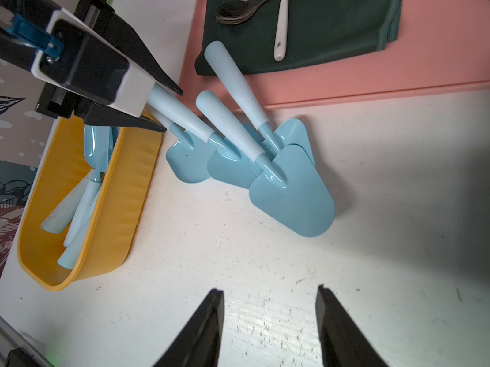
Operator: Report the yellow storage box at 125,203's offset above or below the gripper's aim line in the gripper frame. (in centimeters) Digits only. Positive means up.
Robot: -5.6
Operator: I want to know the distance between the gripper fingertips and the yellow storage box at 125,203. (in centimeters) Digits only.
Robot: 25.5
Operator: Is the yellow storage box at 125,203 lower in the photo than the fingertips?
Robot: no
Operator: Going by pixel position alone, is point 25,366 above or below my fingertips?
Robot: below
